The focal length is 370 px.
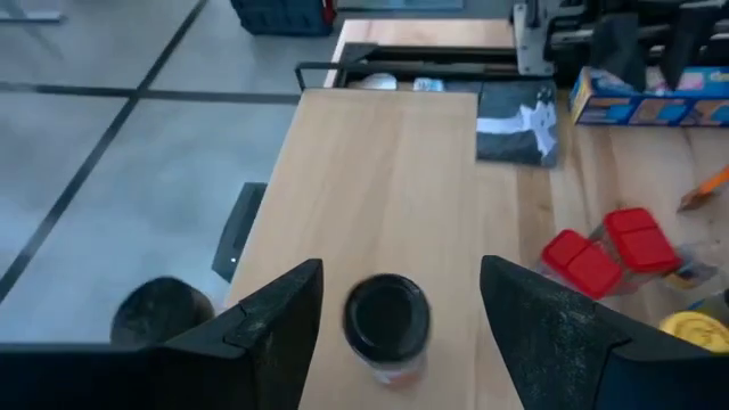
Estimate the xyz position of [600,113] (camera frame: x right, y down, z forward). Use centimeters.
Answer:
(33.3, -13.5, 52.1)

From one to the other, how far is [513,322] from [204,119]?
2025mm

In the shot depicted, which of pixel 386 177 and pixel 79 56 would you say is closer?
pixel 386 177

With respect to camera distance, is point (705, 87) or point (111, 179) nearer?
point (705, 87)

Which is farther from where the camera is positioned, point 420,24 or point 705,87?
point 420,24

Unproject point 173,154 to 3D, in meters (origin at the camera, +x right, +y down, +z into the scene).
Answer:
(-0.921, -0.257, 1.746)

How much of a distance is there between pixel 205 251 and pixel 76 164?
937 millimetres

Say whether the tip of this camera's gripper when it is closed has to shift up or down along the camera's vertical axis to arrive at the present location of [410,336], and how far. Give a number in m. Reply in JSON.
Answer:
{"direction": "down", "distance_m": 0.041}

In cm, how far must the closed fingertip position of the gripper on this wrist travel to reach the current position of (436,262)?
19.9

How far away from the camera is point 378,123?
39.1 centimetres

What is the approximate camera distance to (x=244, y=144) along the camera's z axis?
173.4 cm

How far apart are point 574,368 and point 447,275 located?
0.23 m

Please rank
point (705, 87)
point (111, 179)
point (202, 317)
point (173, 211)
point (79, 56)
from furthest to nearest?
point (79, 56) > point (111, 179) > point (173, 211) > point (705, 87) > point (202, 317)

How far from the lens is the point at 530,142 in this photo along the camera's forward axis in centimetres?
52.8

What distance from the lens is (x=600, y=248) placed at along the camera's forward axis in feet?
1.28

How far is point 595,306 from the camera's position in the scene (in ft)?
0.23

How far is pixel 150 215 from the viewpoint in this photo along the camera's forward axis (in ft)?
5.15

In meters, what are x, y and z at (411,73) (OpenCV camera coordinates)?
(0.076, -0.230, 0.629)

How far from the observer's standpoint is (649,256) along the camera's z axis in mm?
347

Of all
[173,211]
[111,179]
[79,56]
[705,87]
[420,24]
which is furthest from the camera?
[79,56]

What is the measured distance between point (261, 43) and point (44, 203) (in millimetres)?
1361

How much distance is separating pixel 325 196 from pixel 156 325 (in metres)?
0.19

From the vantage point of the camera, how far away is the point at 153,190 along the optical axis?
1642 mm

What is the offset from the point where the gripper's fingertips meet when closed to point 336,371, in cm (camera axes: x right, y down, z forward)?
(-3.2, 9.9, 15.6)

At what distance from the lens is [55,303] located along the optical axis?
4.580 ft

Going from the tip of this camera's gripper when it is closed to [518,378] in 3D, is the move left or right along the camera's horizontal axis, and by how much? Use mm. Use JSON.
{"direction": "right", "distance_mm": 25}

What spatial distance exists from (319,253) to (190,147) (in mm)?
1686
